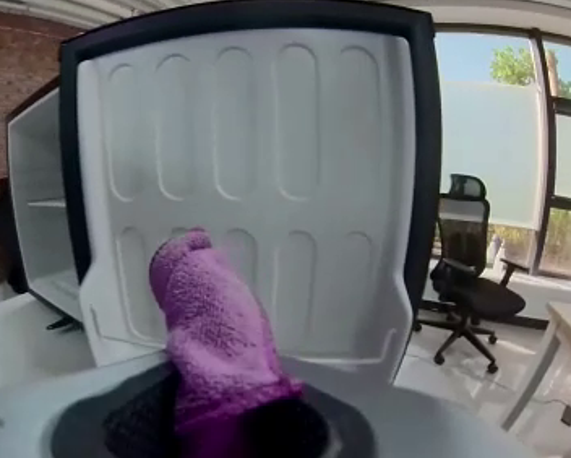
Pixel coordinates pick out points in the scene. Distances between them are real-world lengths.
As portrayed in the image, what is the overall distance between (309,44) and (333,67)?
2.7cm

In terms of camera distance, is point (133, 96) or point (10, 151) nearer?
point (133, 96)

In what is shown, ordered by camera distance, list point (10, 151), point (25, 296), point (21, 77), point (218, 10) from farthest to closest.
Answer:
point (21, 77), point (25, 296), point (10, 151), point (218, 10)

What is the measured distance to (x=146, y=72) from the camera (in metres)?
0.181

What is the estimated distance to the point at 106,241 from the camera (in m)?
0.210

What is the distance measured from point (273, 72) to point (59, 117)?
225 millimetres

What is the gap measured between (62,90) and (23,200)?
38.5 centimetres

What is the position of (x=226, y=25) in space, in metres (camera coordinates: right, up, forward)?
(-0.040, 0.177, 0.172)

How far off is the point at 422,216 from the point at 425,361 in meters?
1.642

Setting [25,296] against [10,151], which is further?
[25,296]

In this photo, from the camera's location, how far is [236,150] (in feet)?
0.645

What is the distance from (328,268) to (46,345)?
1.630 feet

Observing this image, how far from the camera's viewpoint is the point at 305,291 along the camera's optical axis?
0.221 metres

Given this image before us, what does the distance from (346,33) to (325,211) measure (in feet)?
0.483

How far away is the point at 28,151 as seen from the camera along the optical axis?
0.328 meters

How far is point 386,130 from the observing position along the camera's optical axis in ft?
0.617

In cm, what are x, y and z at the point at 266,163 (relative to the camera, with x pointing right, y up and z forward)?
(-1.4, 5.4, 19.8)

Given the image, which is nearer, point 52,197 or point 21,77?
point 52,197

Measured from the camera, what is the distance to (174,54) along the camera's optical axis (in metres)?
0.178

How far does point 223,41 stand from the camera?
0.176 metres

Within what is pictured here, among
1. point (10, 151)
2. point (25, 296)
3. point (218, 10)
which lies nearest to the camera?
point (218, 10)

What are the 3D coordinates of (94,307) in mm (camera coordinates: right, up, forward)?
(-190, -83, 192)

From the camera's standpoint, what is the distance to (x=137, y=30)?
6.44 inches
